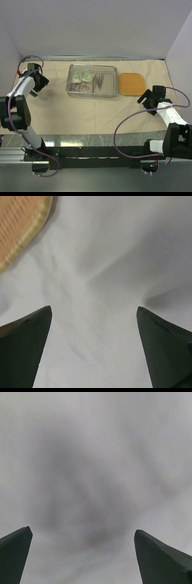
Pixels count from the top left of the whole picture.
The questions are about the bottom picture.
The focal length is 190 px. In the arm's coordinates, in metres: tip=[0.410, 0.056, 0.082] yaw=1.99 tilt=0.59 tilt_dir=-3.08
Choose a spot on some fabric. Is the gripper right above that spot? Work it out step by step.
Fabric: pixel (90, 450)
Going straight down, the gripper lands at: (71, 508)
Gap right in the picture ≈ 0.019 m
Gap up in the picture ≈ 0.060 m
Picture right, in the arm's axes = (cos(yaw), sin(yaw)) = (cos(1.99), sin(1.99)) = (-0.407, 0.913)
Picture up, in the arm's axes = (-sin(yaw), cos(yaw)) = (-0.913, -0.407)
Move = gap right × picture right + gap up × picture up = 0.019 × (-0.407, 0.913) + 0.060 × (-0.913, -0.407) = (-0.063, -0.007) m
Goal = tip + move = (0.410, 0.056) + (-0.063, -0.007) = (0.347, 0.049) m
Length of the move = √((-0.063)² + (-0.007)²) = 0.063 m
Lined up (within 0.02 m)? 0.063 ≥ 0.02, so no
